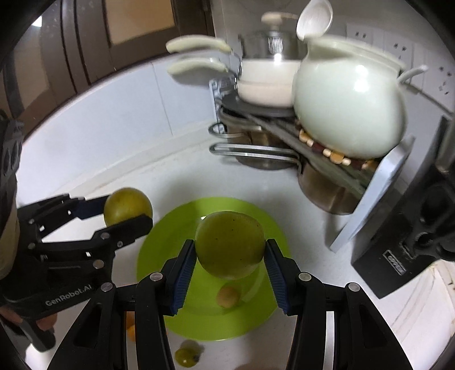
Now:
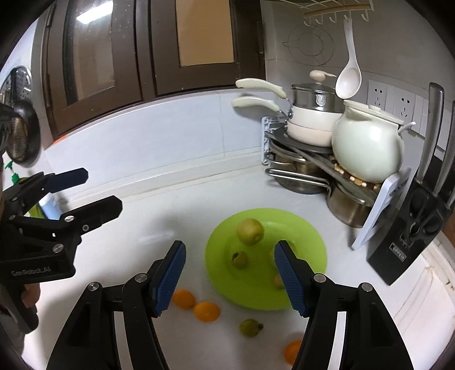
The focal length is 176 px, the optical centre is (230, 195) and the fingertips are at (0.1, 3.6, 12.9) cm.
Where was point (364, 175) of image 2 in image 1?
[347, 147]
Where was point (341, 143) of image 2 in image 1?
[306, 98]
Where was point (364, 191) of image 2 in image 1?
[347, 172]
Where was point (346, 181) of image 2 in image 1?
[317, 157]
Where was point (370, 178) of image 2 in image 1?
[357, 152]
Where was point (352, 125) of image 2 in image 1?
[320, 69]
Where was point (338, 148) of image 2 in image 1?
[302, 107]
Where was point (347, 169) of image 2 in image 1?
[318, 139]
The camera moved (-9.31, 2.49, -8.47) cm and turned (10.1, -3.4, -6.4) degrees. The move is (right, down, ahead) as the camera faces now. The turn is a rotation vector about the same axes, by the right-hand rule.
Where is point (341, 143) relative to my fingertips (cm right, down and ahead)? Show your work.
Same point in image 1: (306, 98)
Lens distortion: too large to triangulate
Depth by eye ≈ 24.9 cm
Right of the camera ≈ 19.2 cm
Down from the camera ≈ -9.0 cm
Offset = (right, down, depth) - fingertips = (19.2, -9.0, 24.9) - (0.1, 3.6, 12.9) = (19.1, -12.6, 12.0) cm
Between the fingers? no
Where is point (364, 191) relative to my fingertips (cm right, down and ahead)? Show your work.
Same point in image 1: (347, 172)
Lens distortion: large, but it has little effect on this depth
Without the rotation = (347, 172) rotated by (-10.1, 3.4, 6.4) degrees = (363, 217)
Parallax in y = 217 - 191 = 26 px
Pixels from centre = 217 - 195 = 22 px
Depth = (focal length * move down - pixels from centre * move ahead) / parallax = (176 * 2.49 - 22 * (-8.47)) / 26 = (438.24 - (-186.34)) / 26 = 624.58 / 26 = 24.0 cm
Right of the camera ≈ 23.4 cm
Down from the camera ≈ -0.7 cm
Offset = (right, down, depth) - fingertips = (23.4, -0.7, 24.0) - (0.1, 3.6, 12.9) = (23.3, -4.3, 11.1) cm
Between the fingers? no
